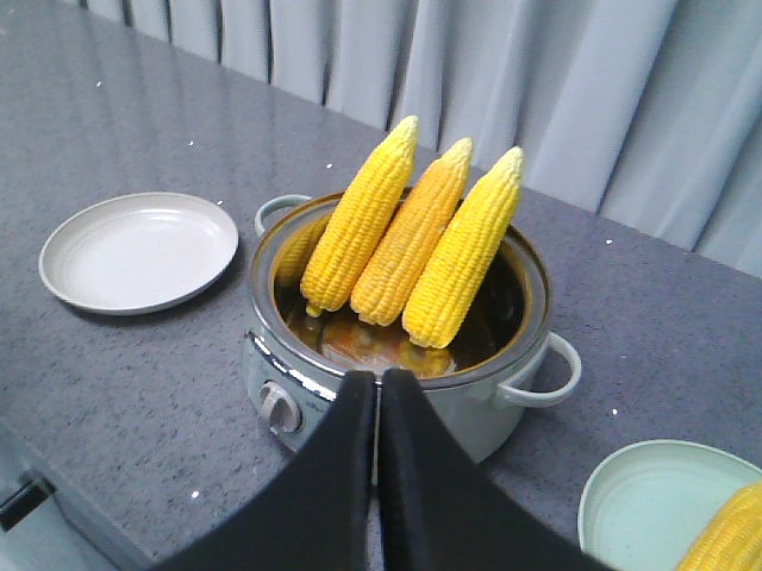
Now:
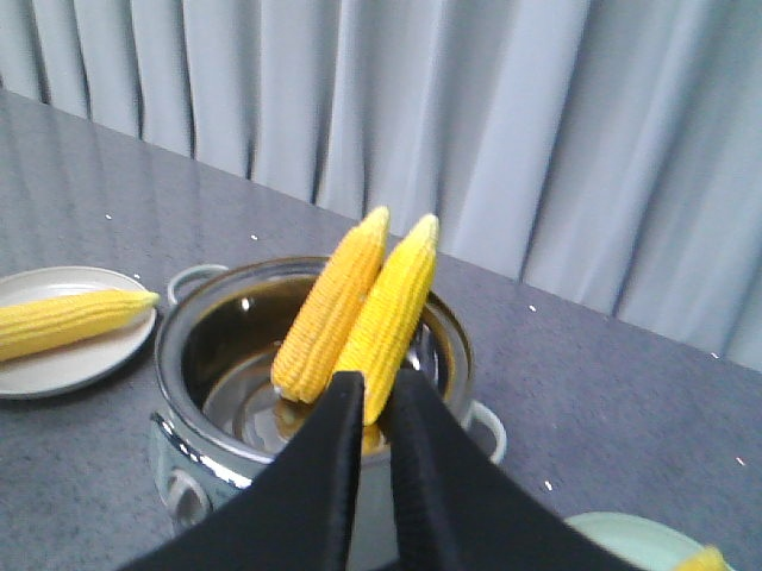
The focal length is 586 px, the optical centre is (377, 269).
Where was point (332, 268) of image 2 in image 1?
[413, 199]
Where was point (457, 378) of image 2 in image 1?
[534, 310]
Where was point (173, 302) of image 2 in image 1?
[260, 230]
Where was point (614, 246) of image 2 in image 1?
[703, 180]
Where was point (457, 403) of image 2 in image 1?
[535, 333]
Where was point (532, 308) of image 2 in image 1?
[609, 242]
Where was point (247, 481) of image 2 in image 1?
[331, 394]
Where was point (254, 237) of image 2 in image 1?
[329, 165]
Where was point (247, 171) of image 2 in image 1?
[322, 98]
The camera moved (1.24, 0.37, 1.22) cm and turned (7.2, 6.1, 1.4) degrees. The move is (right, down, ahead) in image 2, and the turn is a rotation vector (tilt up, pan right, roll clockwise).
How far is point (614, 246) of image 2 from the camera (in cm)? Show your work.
Match in image 1: (703, 180)
Lens distortion: small
Corrected for the turn = (703, 180) rotated by (-7.2, -6.1, -1.4) degrees = (621, 250)
Parallax in x = 621 - 614 = 7 px, too small to triangulate
Estimated depth ≈ 71.2 cm
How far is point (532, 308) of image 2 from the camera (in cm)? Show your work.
Match in image 1: (609, 242)
Lens distortion: small
Corrected for the turn = (609, 242) rotated by (-7.2, -6.1, -1.4) degrees = (540, 311)
Parallax in x = 540 - 532 = 8 px, too small to triangulate
Estimated depth ≈ 75.5 cm
